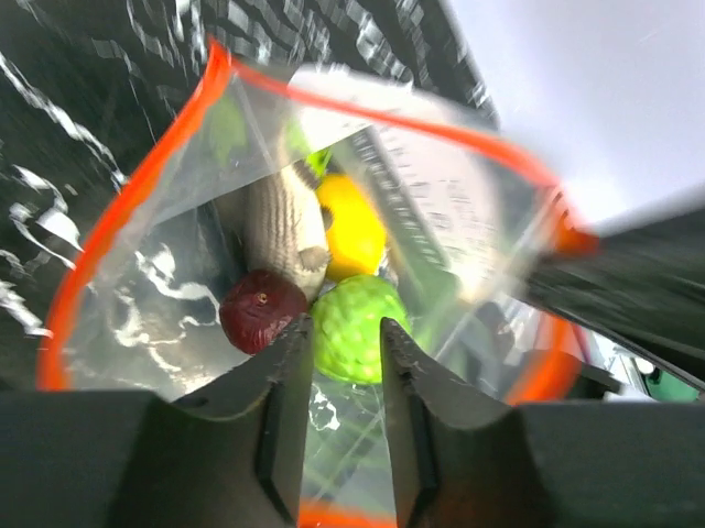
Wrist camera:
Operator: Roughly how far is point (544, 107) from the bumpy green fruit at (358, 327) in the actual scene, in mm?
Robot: 411
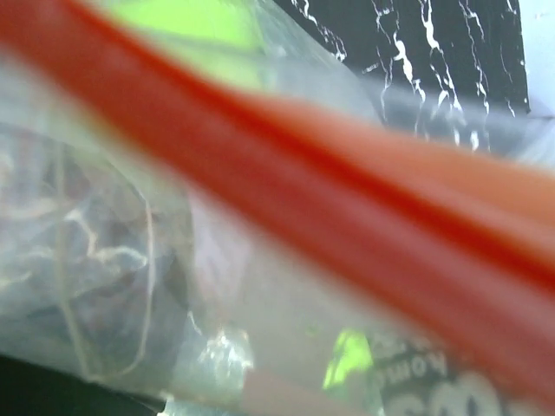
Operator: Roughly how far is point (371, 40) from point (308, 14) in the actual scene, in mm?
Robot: 52
